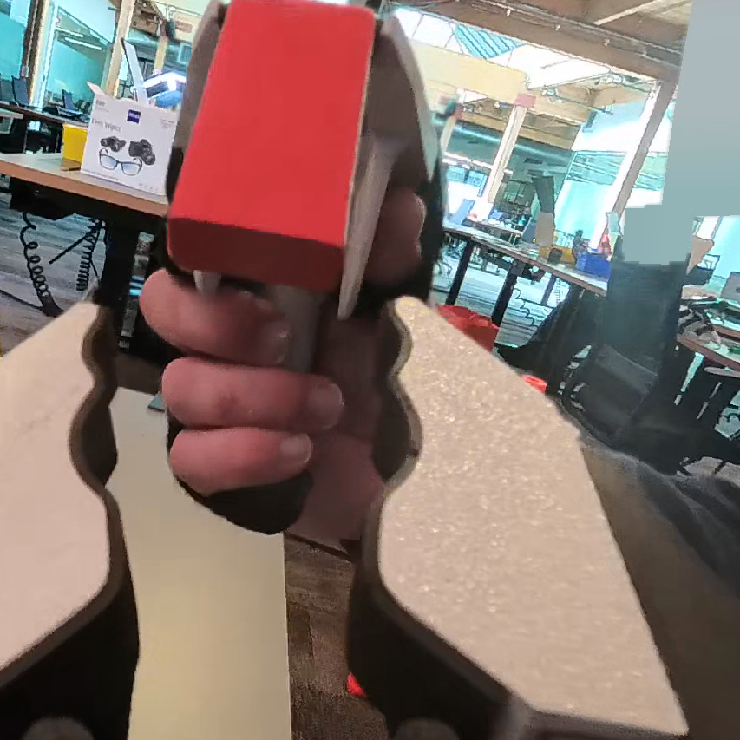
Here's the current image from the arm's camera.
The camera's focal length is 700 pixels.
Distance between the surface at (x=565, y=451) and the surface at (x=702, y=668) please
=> about 3.0 centimetres
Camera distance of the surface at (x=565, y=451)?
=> about 9.6 centimetres
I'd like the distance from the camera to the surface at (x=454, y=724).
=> about 6.9 centimetres
